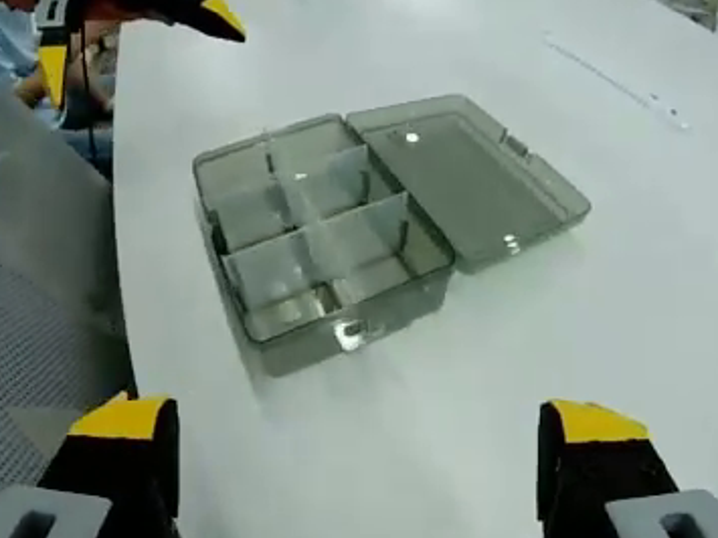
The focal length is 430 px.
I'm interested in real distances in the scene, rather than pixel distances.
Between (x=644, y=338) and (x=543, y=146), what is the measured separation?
19.6 centimetres

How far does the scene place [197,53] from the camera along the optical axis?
495mm

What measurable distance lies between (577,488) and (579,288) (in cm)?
18.6

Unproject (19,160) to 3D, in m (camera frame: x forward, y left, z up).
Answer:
(0.239, 0.255, 0.071)

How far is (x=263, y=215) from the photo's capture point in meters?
0.276

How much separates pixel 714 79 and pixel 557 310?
0.590 meters

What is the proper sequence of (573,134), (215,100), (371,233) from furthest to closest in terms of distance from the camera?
1. (215,100)
2. (573,134)
3. (371,233)

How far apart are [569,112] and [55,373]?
487mm

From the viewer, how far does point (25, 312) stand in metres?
0.202

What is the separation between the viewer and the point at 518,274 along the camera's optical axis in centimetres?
26.6

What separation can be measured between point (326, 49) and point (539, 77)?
0.854ft

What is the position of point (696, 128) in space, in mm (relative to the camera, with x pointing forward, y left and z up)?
(371, -403, 151)

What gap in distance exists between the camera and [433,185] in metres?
0.281

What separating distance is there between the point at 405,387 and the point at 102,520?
169mm

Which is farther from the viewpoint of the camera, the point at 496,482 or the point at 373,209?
the point at 373,209

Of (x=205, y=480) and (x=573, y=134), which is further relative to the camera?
(x=573, y=134)

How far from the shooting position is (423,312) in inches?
9.68

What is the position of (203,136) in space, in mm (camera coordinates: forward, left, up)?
(372, 148, 122)

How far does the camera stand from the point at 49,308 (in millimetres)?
223

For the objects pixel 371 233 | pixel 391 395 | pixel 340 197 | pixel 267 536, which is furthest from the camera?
pixel 340 197

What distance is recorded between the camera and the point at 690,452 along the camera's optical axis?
7.01 inches

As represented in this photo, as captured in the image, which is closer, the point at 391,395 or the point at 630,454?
the point at 630,454

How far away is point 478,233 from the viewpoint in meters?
0.252
